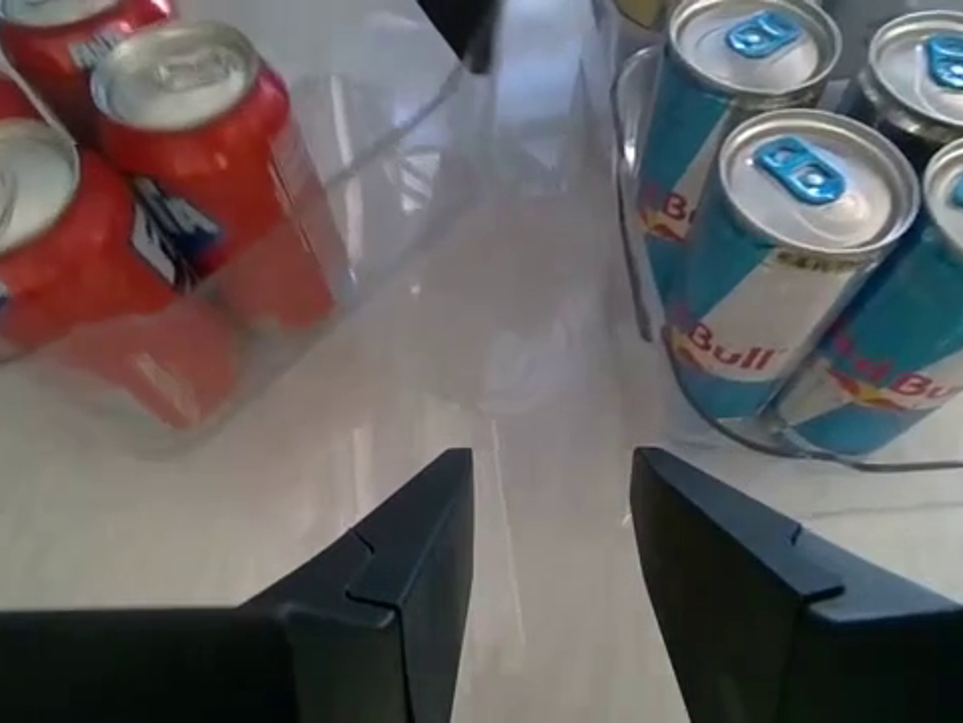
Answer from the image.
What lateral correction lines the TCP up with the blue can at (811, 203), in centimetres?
Roughly 7.1cm to the right.
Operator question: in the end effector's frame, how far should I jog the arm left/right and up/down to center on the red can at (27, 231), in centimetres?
The in-plane displacement from the gripper axis to the red can at (27, 231) amounts to 14.2cm to the left and 2.7cm up.
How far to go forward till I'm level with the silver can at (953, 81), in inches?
I'd say 4.5in.
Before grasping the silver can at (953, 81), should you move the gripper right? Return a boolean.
True
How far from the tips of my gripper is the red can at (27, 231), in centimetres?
That's about 16.8cm.
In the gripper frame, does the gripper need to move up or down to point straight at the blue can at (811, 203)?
In the end effector's frame, pointing straight at the blue can at (811, 203) requires the gripper to move up.
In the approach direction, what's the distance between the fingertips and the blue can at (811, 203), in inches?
Looks like 3.1in.
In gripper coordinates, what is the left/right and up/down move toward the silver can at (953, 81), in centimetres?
The gripper should go 12.3cm to the right and 6.7cm up.
